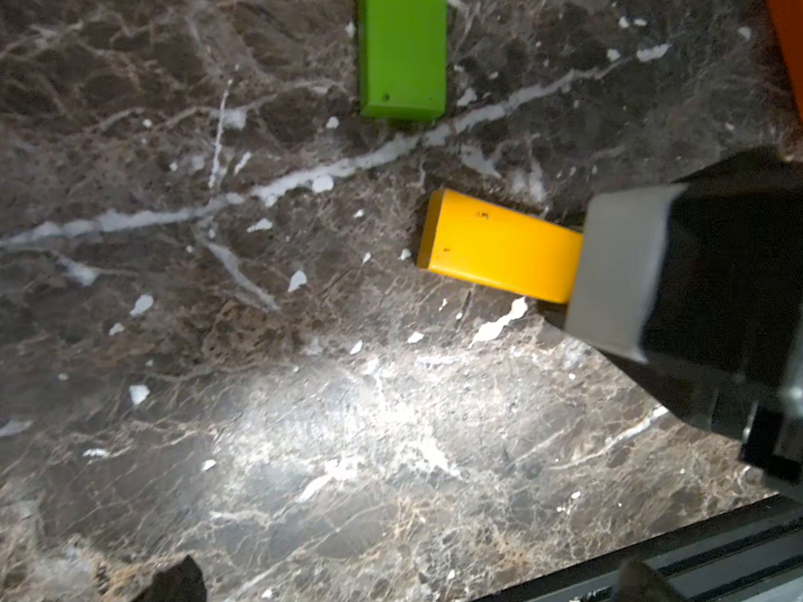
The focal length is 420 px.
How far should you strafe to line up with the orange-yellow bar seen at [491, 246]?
Right by 36 millimetres.
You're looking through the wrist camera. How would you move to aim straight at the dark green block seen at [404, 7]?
Right by 2 millimetres; up by 119 millimetres.
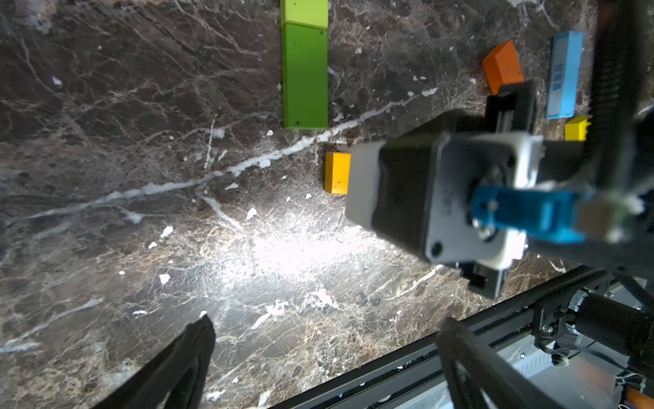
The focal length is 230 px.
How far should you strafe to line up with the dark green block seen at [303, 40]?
Left by 12 millimetres.
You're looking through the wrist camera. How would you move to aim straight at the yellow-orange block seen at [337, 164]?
Right by 12 millimetres; up by 31 millimetres.
